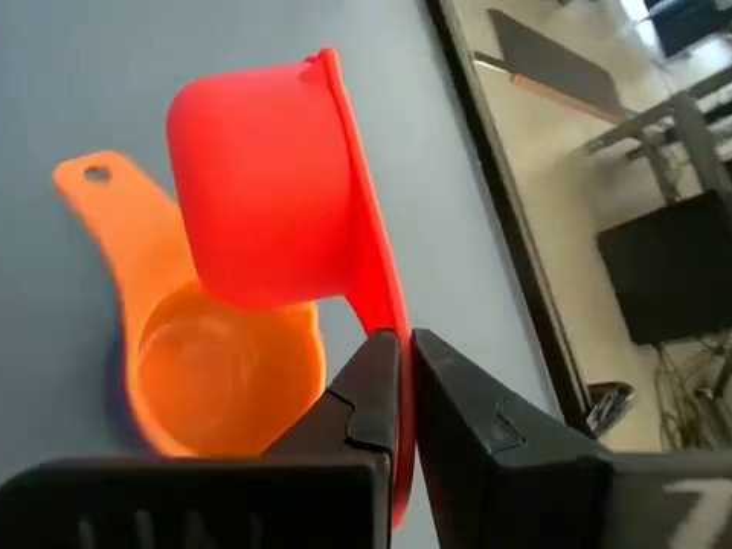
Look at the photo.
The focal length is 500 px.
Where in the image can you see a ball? There isn't a ball in this view.
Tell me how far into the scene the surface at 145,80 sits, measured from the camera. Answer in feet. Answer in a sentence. It's about 0.9 ft away.
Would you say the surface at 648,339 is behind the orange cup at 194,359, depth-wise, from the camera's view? Yep.
